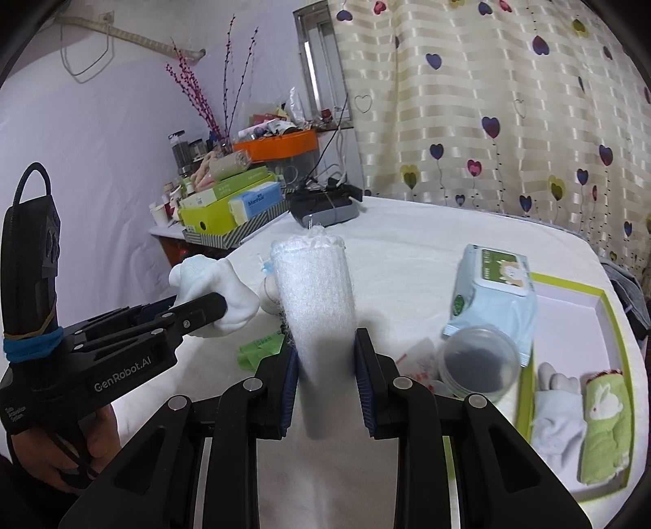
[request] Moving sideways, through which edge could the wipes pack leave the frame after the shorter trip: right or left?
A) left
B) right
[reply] B)
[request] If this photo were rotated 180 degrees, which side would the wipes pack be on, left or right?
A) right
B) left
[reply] B)
